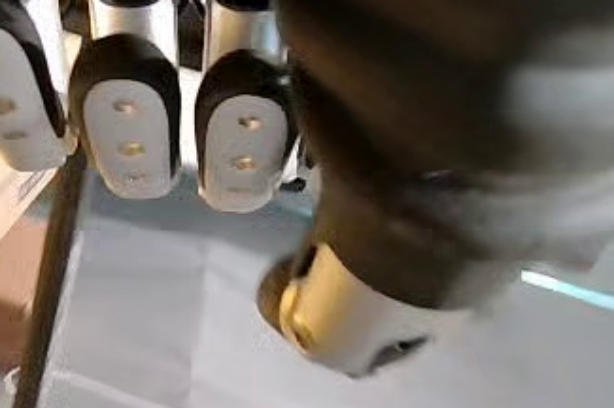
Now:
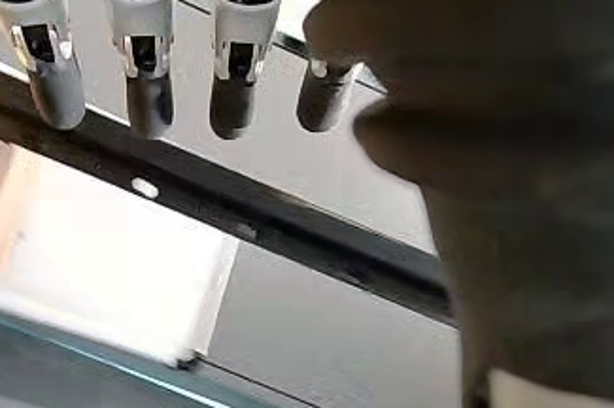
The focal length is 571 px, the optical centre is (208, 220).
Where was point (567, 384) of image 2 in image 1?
on the gripper
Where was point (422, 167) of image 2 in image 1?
on the gripper
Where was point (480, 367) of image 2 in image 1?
on the gripper
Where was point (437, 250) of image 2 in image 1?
on the gripper
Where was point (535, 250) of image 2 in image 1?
on the gripper
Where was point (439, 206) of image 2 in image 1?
on the gripper
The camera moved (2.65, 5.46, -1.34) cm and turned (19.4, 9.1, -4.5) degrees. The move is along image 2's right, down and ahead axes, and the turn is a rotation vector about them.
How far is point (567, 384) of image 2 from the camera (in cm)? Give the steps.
Same point in image 1: it moves with the camera, so can't triangulate
Depth ≈ 6.2 cm
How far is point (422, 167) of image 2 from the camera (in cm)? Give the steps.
Same point in image 1: it moves with the camera, so can't triangulate
Depth ≈ 6.2 cm
